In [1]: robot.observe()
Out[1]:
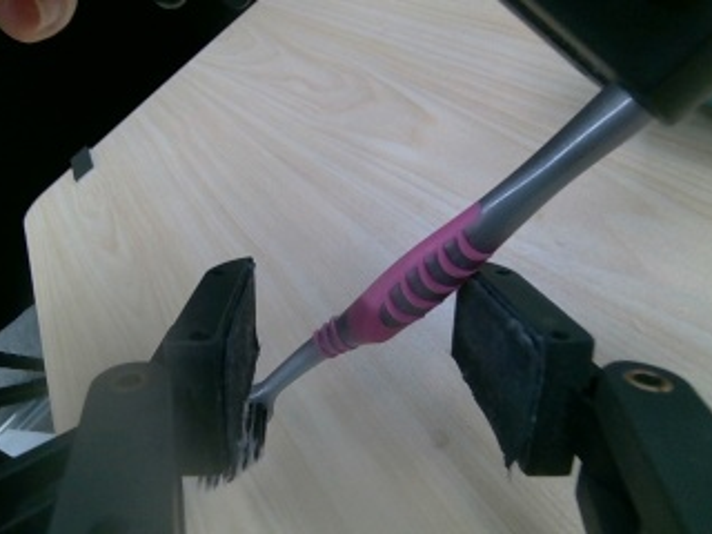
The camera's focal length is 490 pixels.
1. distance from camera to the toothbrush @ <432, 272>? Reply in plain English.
It's 9.4 centimeters away.
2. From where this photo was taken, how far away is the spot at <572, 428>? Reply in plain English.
It's roughly 7.5 centimeters from the lens.
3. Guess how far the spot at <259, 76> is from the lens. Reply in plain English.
Depth: 36.1 centimeters.
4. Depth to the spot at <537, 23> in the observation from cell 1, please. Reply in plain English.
The depth is 8.0 centimeters.
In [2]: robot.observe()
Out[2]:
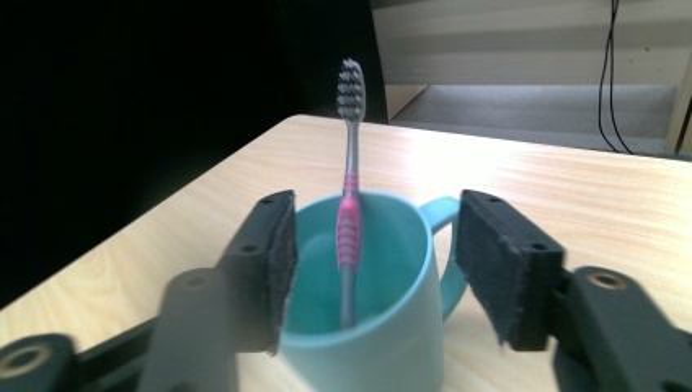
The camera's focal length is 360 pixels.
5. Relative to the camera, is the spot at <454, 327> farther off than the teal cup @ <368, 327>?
yes
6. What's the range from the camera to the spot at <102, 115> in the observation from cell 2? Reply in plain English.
I'd say 103.9 centimeters.
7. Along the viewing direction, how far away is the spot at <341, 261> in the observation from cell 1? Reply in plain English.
Roughly 22.4 centimeters.
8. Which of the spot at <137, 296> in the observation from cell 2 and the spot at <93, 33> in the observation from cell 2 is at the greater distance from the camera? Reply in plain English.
Farther: the spot at <93, 33> in the observation from cell 2
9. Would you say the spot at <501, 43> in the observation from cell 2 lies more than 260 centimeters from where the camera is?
no
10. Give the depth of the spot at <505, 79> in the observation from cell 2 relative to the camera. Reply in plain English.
Estimated at 139.7 centimeters.
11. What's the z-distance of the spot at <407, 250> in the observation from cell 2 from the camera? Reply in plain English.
Close to 18.0 centimeters.
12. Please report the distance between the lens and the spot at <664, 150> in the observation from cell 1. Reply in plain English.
19.0 centimeters or so.
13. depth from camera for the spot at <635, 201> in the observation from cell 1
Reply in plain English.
Looks like 18.4 centimeters.
